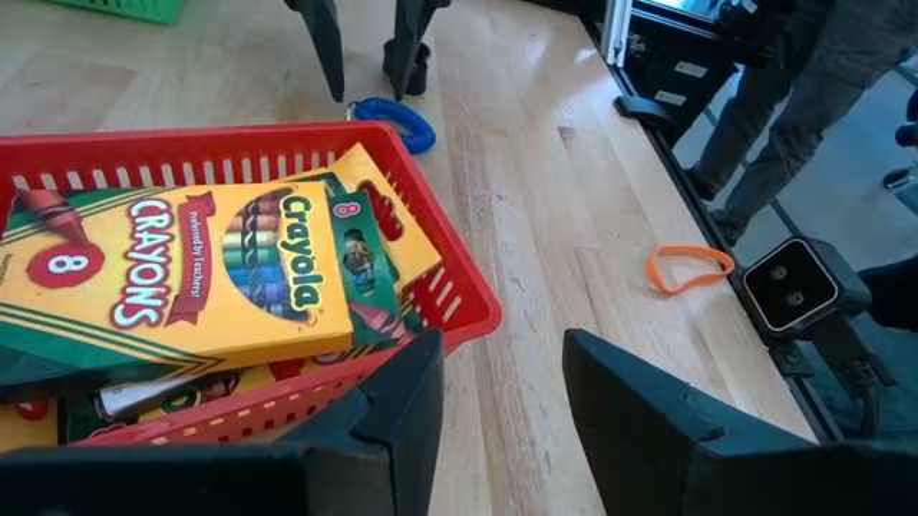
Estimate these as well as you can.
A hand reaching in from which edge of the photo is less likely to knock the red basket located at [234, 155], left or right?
right

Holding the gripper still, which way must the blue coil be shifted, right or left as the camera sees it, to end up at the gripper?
right

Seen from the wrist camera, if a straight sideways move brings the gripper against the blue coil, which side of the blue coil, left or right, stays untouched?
left

